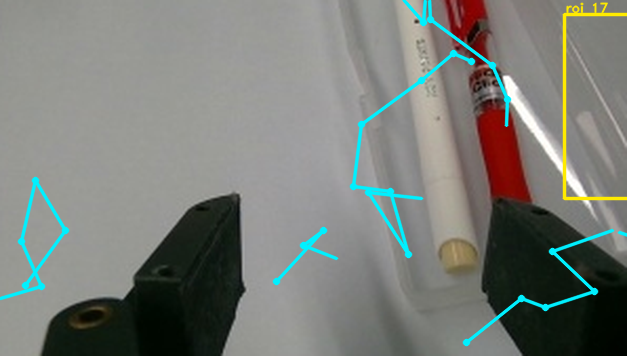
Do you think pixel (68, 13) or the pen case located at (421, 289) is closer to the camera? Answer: The pen case located at (421, 289).
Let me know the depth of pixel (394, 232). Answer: 6.0 in.
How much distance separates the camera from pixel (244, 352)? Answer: 5.8 in.
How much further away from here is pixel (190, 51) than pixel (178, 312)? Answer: 6.4 in.
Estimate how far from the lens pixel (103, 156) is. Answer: 8.3 in.
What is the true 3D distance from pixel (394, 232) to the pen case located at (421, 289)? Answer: 0.8 in.
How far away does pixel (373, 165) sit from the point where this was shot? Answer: 6.7 in.
